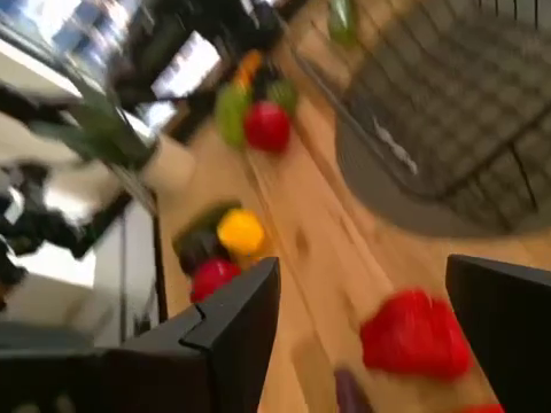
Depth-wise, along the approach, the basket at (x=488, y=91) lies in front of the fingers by 28.3 cm.
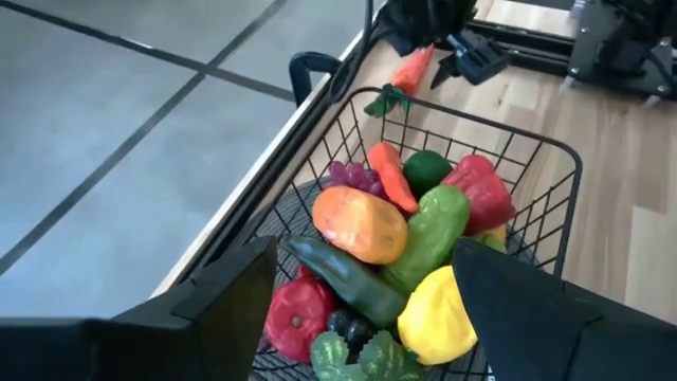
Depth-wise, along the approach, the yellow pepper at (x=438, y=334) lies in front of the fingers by 6.7 cm.
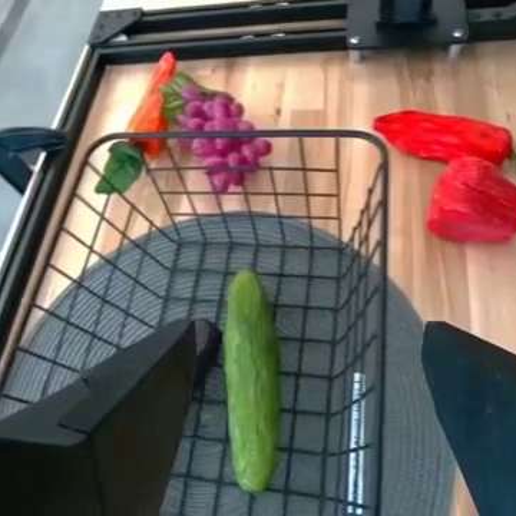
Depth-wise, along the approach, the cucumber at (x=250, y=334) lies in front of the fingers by 20.9 cm.
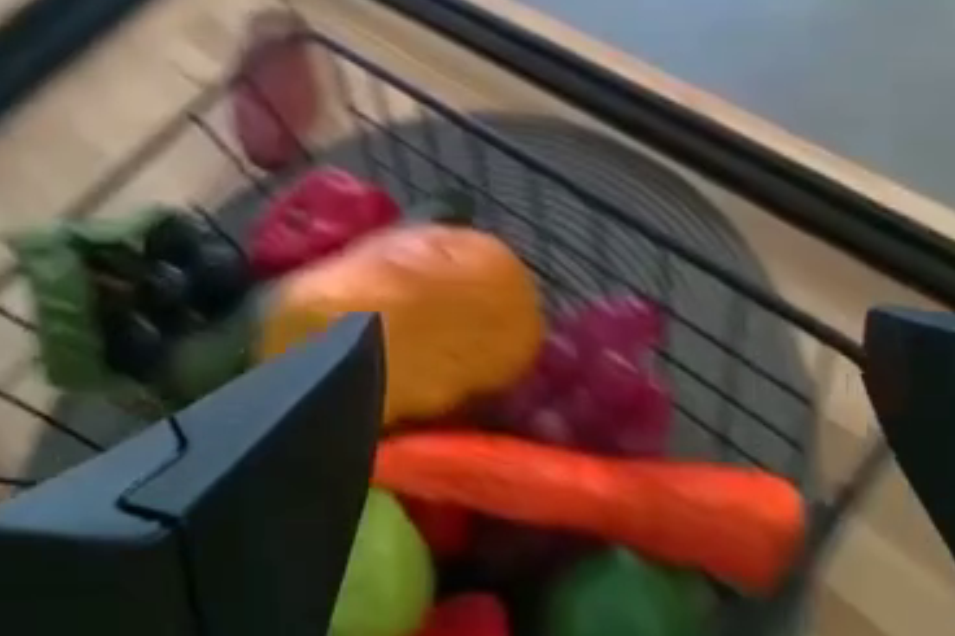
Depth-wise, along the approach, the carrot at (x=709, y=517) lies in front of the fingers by 11.0 cm.
